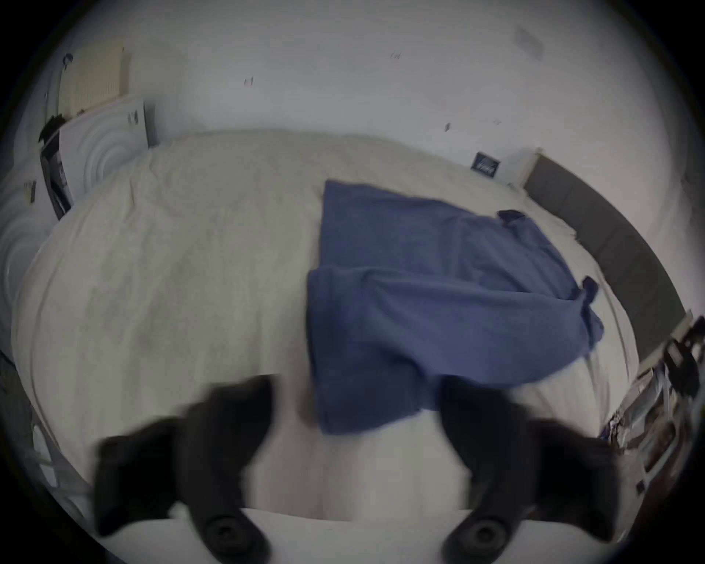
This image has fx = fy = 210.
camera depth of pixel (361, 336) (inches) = 6.5
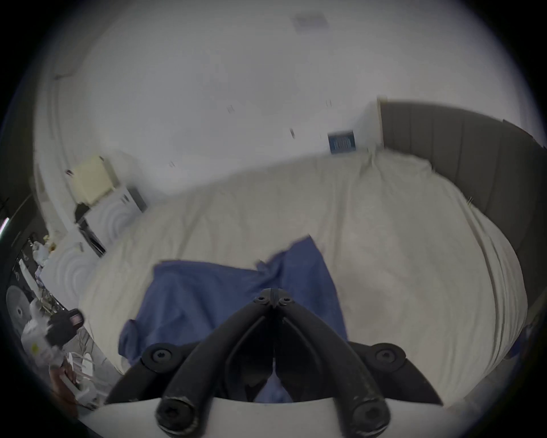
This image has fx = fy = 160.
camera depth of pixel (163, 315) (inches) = 11.7
